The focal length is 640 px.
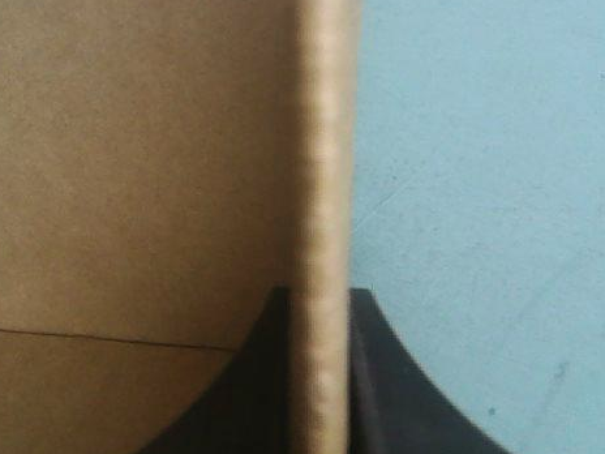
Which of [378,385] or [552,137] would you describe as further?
[552,137]

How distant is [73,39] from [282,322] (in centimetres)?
10.6

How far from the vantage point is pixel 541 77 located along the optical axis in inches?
12.61

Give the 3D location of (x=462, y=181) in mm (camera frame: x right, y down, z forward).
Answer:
(79, -22, 315)

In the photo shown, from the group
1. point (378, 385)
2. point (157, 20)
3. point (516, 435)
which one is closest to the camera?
point (378, 385)

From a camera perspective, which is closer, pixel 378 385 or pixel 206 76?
pixel 378 385

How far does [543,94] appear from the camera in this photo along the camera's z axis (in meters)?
0.32

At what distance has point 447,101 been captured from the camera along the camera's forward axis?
1.039ft

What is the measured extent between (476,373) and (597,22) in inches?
7.39

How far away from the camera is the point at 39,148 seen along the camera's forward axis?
178mm

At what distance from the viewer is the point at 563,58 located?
0.32m

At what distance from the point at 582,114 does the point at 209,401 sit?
0.962ft

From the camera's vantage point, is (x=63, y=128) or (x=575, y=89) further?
(x=575, y=89)

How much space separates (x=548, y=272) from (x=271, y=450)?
0.27 m

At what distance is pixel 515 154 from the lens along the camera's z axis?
318 mm

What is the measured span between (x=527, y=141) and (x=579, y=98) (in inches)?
1.41

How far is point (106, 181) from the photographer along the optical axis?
18.1 cm

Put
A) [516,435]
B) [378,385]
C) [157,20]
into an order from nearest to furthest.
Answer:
[378,385], [157,20], [516,435]

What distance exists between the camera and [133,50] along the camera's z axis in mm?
168

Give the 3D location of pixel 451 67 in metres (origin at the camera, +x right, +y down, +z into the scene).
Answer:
(0.075, -0.080, 0.317)

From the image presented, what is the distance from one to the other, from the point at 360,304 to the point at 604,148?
0.26m

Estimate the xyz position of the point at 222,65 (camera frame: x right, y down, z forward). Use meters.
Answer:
(-0.021, -0.043, 0.168)

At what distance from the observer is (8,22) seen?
0.547 feet
